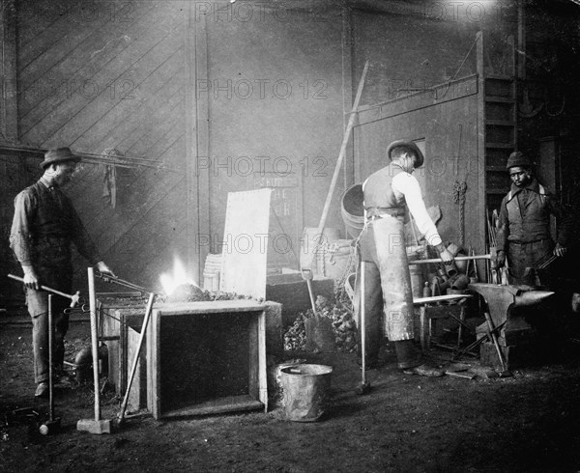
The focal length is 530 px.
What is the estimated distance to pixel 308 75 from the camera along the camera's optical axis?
10906mm

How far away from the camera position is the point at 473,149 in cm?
848

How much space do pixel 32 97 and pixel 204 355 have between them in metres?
6.49

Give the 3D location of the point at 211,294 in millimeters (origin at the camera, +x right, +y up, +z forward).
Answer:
(-775, -575, 5188)

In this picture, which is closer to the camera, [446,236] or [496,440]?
[496,440]

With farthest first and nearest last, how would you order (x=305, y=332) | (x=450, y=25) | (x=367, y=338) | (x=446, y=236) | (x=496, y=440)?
(x=450, y=25) > (x=446, y=236) > (x=305, y=332) > (x=367, y=338) > (x=496, y=440)

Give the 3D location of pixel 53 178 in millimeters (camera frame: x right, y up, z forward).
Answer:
(-2418, 598, 5398)

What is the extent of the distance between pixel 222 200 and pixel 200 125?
1463 mm

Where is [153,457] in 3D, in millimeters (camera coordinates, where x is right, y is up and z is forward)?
(-939, -1516, 3621)

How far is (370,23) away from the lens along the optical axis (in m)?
11.3

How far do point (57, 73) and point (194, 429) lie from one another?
7367 millimetres

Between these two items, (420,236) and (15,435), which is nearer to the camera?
(15,435)

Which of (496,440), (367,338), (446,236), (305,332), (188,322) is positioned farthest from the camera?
(446,236)

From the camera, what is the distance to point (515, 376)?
5.56 meters

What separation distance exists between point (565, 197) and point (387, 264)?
17.6 ft

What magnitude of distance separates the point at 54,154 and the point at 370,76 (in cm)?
779

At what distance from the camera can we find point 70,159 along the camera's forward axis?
5.36m

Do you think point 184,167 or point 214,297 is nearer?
point 214,297

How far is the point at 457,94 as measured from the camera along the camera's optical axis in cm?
877

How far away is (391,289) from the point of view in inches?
226

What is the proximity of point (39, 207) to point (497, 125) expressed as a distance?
22.1 feet

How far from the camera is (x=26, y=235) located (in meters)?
5.05

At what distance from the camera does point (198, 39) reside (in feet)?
32.6
